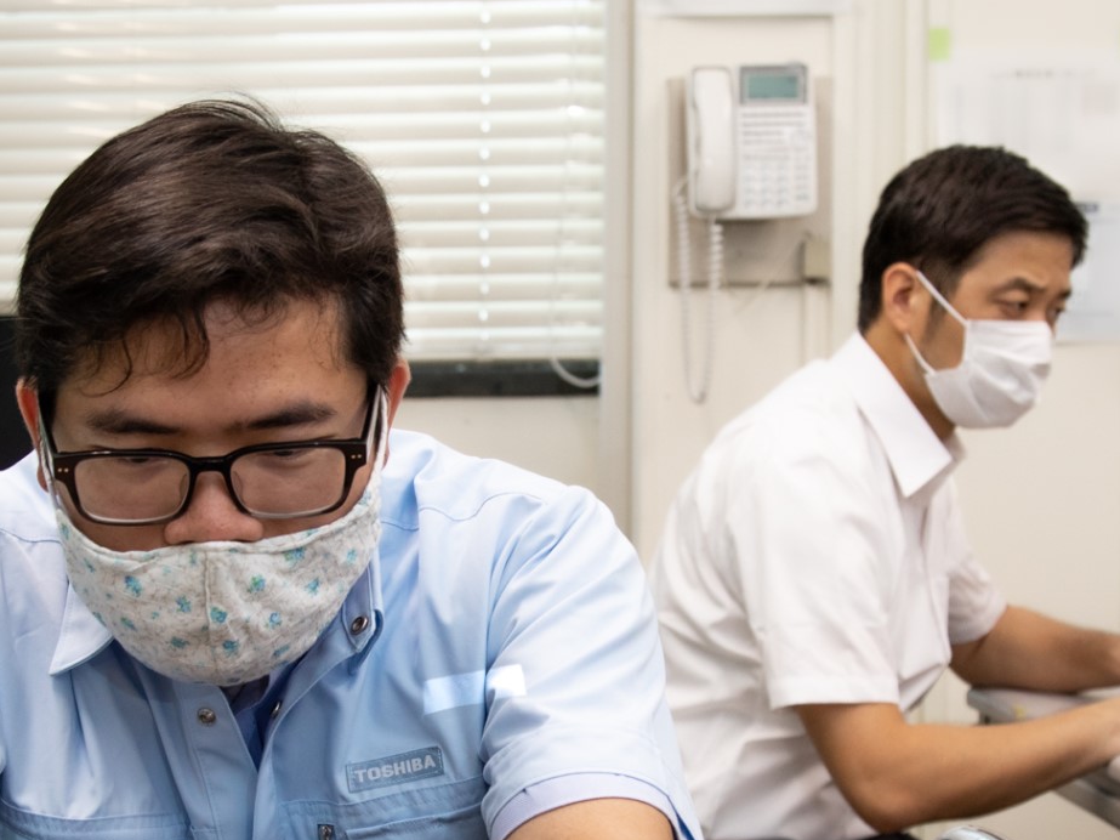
Question: Of the two, the wall-mounted telephone seen at <739, 172> and the black-framed eyeglasses, which one is farther back?
1) the wall-mounted telephone
2) the black-framed eyeglasses
Answer: 1) the wall-mounted telephone

Question: What is the real-world size of the black-framed eyeglasses at its longest?
1) 0.16 m
2) 0.32 m
3) 0.08 m
4) 0.62 m
Answer: 1) 0.16 m

